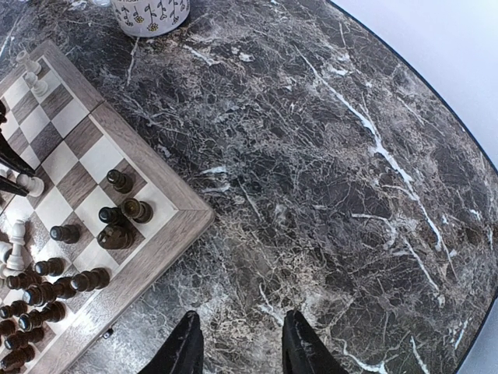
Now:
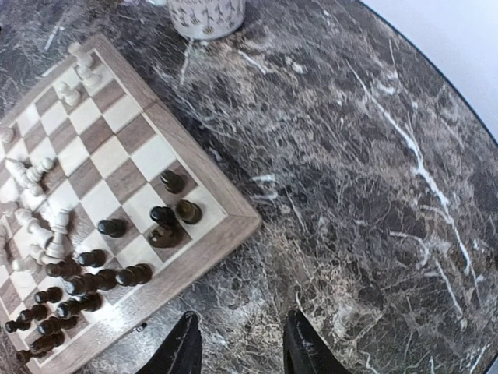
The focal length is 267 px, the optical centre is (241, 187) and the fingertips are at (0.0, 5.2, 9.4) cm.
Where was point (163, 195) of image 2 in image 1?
[113, 196]
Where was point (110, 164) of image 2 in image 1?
[60, 169]
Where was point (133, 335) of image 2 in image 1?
[101, 343]
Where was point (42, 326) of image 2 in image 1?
[9, 341]
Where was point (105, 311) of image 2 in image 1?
[69, 320]
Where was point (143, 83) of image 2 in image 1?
[89, 86]
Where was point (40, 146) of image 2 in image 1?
out of view
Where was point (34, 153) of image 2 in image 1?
out of view
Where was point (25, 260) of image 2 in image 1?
out of view
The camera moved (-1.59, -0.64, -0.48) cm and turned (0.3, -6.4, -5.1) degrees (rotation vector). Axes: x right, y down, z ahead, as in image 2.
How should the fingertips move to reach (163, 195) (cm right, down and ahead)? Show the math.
Same point in image 1: (113, 196)
Lens distortion: too large to triangulate
Depth: about 20.8 cm
Right of the camera: about -6.3 cm
Down from the camera: about 0.6 cm
From the fingertips = (right, down, depth) - fingertips = (-6.3, 0.6, 20.8) - (0.0, 5.2, 9.4) = (-6.3, -4.6, 11.4) cm
Would the fingertips close on that exact spot? no
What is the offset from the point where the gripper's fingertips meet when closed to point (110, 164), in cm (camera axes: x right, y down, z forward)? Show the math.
Same point in image 1: (60, 169)
Lens distortion: too large to triangulate
Depth: about 21.3 cm
Right of the camera: about -11.5 cm
Down from the camera: about -2.1 cm
From the fingertips = (right, down, depth) - fingertips = (-11.5, -2.1, 21.3) - (0.0, 5.2, 9.4) = (-11.5, -7.3, 11.9) cm
Would the fingertips close on that exact spot? no
